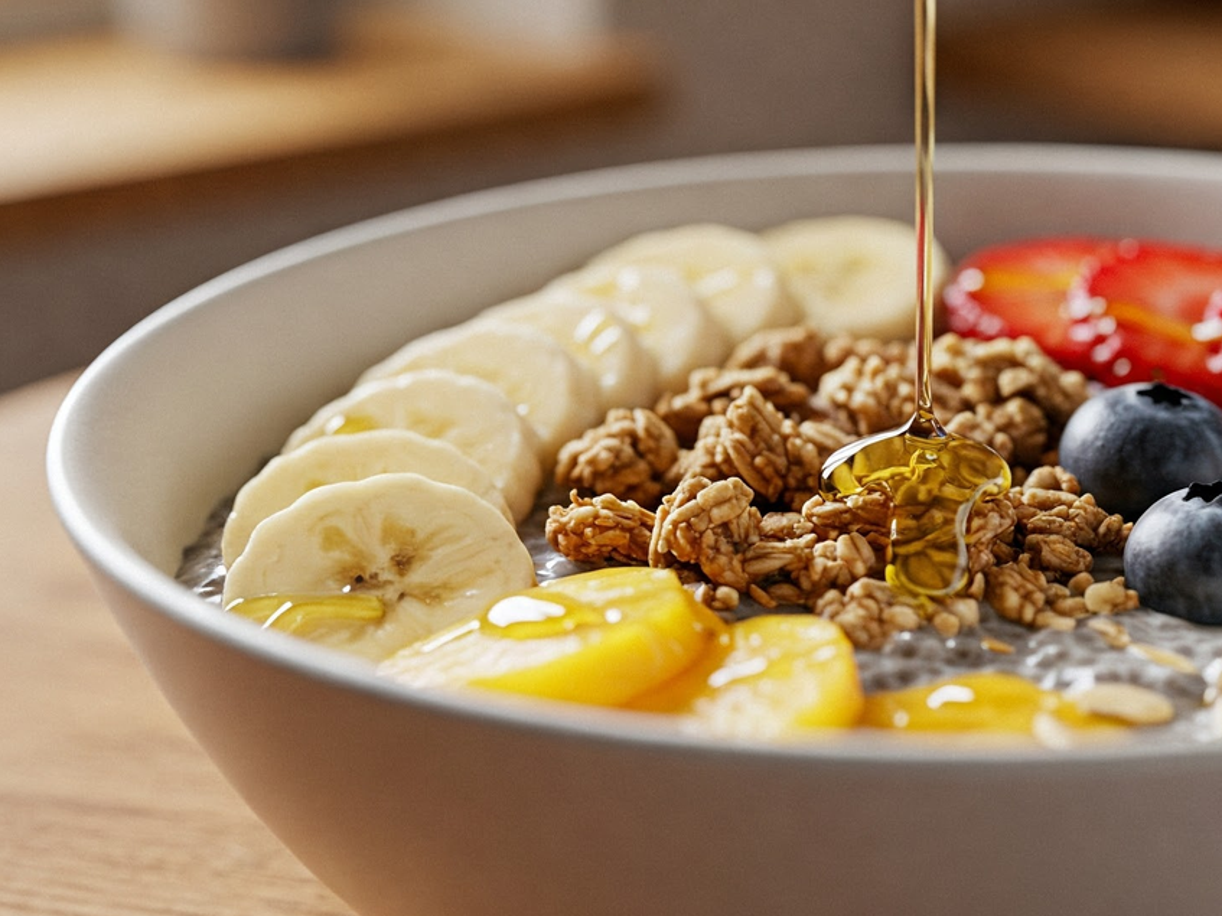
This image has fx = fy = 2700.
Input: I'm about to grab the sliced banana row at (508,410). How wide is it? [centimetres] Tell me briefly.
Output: Close to 3.0 centimetres.
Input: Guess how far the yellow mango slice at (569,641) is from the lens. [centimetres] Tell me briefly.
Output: It's about 24.0 centimetres away.
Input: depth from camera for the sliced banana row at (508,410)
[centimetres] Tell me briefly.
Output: The sliced banana row at (508,410) sits about 29.7 centimetres away.
